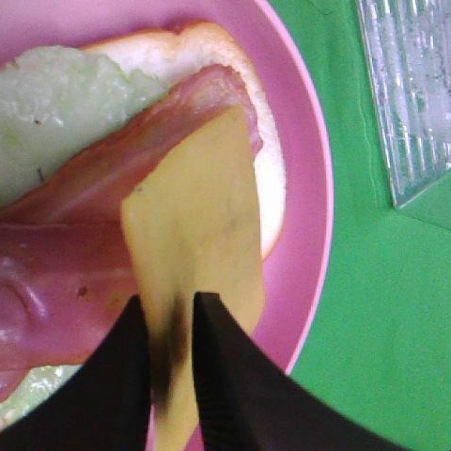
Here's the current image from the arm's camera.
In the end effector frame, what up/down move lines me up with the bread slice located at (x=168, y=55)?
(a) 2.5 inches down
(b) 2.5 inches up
b

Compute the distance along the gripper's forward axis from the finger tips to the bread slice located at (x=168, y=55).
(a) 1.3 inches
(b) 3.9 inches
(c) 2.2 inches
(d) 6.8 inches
c

